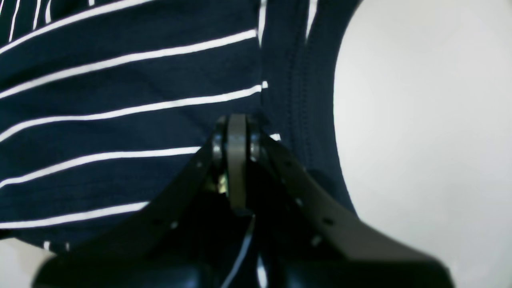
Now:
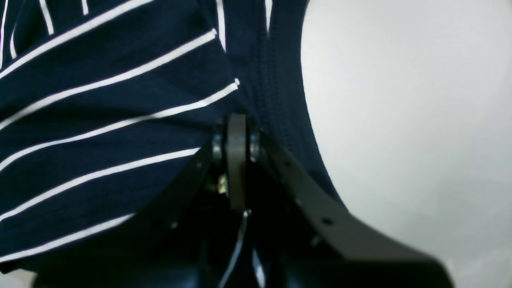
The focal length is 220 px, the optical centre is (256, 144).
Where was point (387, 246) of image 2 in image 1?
on the gripper
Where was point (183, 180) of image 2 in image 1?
on the gripper
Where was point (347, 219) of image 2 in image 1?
on the gripper
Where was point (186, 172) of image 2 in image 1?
on the gripper
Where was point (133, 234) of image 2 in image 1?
on the gripper
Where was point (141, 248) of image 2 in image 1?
on the gripper
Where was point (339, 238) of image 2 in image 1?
on the gripper
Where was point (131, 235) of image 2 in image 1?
on the gripper
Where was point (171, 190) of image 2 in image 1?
on the gripper
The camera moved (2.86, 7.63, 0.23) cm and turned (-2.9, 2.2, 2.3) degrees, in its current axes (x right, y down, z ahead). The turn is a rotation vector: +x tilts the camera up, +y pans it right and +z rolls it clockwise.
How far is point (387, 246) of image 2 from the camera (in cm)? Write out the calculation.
Same point in image 1: it moves with the camera, so can't triangulate
Depth ~ 5.2 cm
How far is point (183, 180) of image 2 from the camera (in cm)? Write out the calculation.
Same point in image 1: it moves with the camera, so can't triangulate
Depth ~ 7.8 cm
